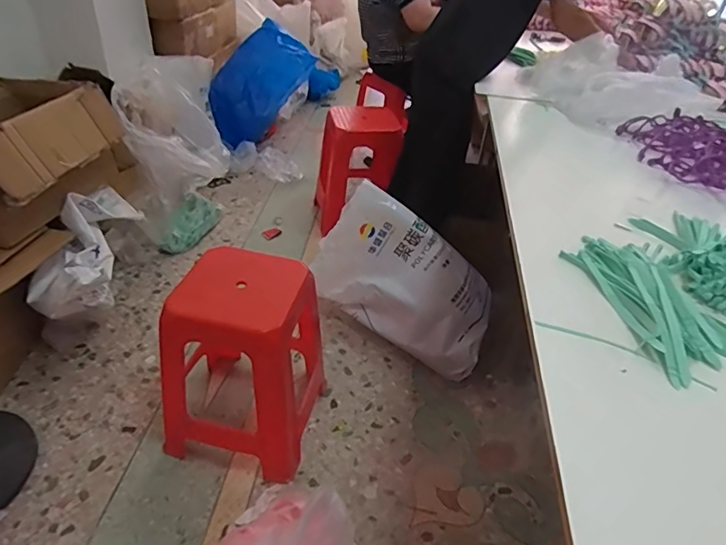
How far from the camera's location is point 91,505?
1.19m

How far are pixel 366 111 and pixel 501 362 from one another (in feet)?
3.89

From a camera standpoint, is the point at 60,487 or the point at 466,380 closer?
the point at 60,487

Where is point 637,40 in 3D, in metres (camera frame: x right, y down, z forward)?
(0.928, -0.785, 1.697)

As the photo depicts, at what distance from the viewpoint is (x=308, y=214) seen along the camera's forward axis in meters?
2.30

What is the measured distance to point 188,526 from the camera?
3.765 ft

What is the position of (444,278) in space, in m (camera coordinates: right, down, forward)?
(0.249, 0.018, 1.533)

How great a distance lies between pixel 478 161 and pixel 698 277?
3.320 feet

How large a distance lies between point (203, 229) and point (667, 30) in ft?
6.01

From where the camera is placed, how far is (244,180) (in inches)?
102.34

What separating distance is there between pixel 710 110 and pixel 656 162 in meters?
0.34

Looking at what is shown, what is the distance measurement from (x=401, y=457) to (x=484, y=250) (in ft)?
2.63

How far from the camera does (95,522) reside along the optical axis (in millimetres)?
1157

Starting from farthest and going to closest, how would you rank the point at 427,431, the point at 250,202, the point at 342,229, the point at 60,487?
1. the point at 250,202
2. the point at 342,229
3. the point at 427,431
4. the point at 60,487

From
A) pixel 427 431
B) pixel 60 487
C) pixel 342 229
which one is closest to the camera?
pixel 60 487

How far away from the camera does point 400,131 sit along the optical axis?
210.1 cm

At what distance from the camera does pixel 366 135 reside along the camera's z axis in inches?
80.49

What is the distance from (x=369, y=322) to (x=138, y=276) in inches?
36.04

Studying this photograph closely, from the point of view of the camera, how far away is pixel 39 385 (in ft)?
4.67

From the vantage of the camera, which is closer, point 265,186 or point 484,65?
point 484,65

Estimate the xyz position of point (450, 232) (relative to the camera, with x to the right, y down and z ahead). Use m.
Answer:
(0.314, -0.144, 1.805)

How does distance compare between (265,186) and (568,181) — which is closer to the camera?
(568,181)

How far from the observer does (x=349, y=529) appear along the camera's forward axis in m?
0.87
